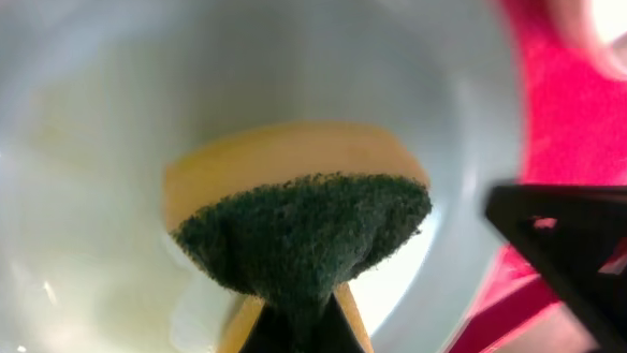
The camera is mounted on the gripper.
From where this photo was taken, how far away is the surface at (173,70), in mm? The depth is 79 millimetres.
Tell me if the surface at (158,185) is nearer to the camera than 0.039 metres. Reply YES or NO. NO
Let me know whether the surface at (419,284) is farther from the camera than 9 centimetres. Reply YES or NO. YES
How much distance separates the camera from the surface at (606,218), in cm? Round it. Approximately 12 centimetres.
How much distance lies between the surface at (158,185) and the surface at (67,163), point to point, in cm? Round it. I get 2 centimetres.
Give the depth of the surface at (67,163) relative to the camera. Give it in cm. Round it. I'd estimate 8 centimetres.
